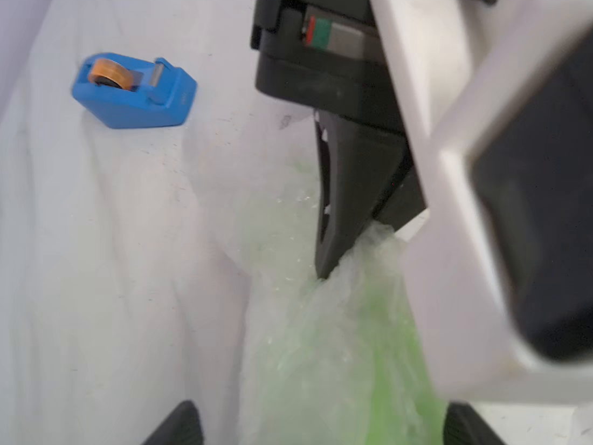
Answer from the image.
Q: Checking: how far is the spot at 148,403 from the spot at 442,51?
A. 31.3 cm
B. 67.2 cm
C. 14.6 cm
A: A. 31.3 cm
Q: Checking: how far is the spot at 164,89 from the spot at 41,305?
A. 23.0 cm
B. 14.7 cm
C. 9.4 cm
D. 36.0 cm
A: A. 23.0 cm
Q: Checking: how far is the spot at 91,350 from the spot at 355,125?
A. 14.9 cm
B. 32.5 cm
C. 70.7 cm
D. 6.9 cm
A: B. 32.5 cm
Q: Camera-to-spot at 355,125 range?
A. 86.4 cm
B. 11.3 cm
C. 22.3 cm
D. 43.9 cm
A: B. 11.3 cm
